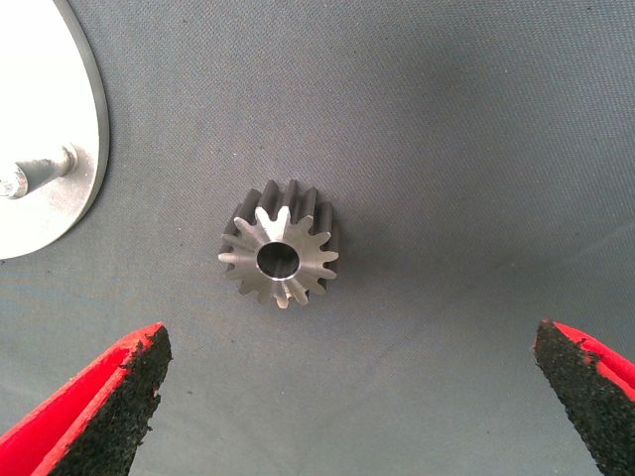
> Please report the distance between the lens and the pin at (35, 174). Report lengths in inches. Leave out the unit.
4.7
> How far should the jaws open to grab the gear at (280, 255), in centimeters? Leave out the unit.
4.0
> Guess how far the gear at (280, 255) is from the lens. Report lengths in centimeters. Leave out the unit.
14.1
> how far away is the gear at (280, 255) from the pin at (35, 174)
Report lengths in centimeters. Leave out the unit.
8.2
